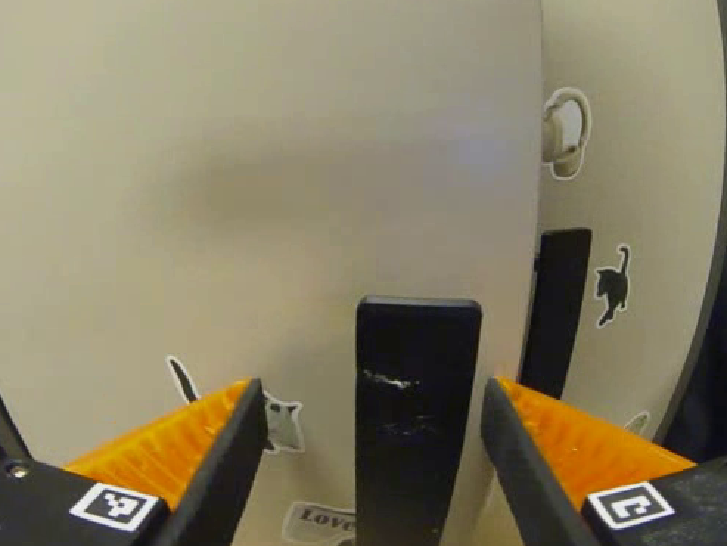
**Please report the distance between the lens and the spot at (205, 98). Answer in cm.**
Estimated at 12.3 cm.

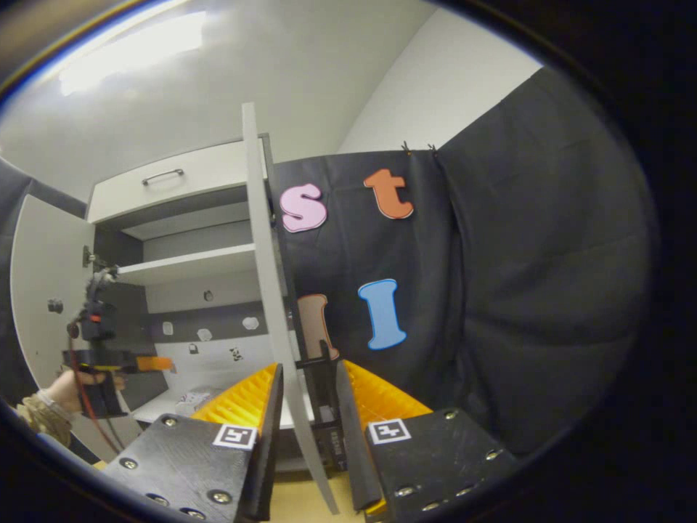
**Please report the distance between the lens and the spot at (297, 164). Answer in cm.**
Estimated at 95.6 cm.

